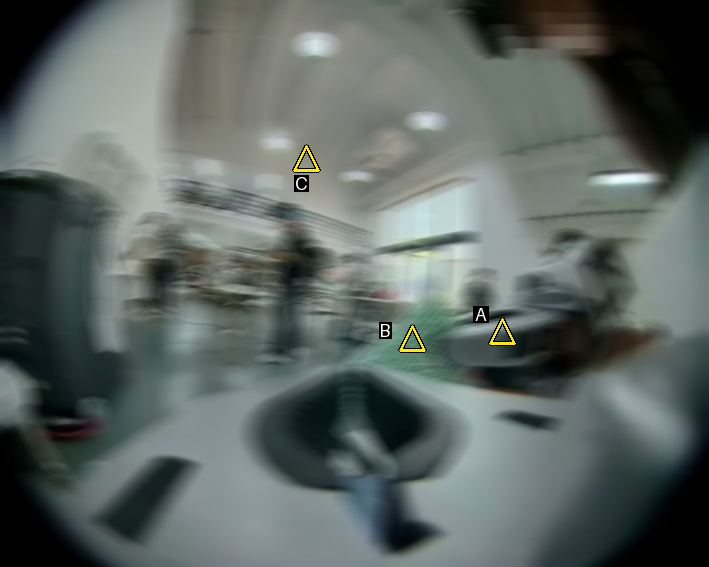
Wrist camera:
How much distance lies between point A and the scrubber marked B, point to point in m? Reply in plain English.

Between point A and the scrubber marked B, the distance is 0.07 m.

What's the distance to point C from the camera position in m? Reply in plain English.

The estimated depth of point C from the camera is 5.10 m.

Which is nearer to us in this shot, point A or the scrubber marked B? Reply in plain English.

Between point A and the scrubber marked B, the one that comes first in depth is point A.

